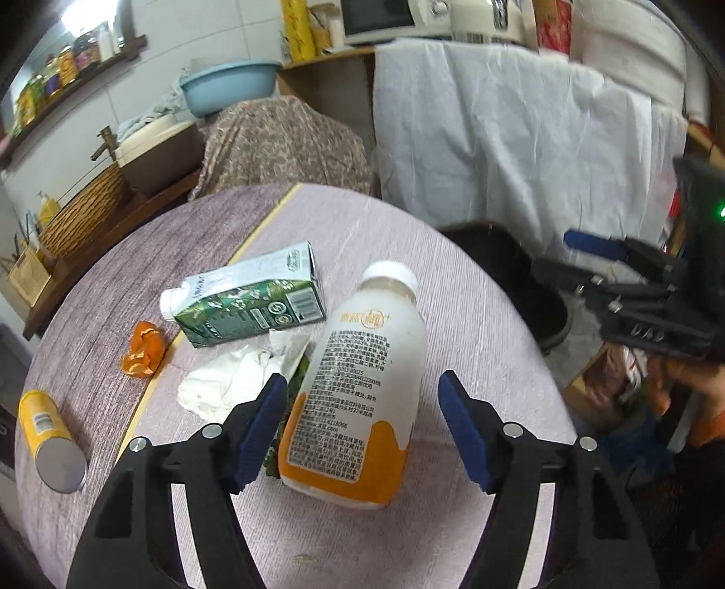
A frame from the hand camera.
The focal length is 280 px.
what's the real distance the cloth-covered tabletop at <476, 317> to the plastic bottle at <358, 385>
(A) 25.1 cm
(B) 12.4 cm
B
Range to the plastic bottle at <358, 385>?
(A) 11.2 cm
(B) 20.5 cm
A
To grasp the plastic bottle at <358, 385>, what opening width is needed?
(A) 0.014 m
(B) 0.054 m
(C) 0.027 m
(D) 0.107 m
B
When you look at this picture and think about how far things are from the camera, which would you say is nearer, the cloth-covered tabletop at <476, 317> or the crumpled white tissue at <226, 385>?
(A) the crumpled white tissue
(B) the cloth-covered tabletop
A
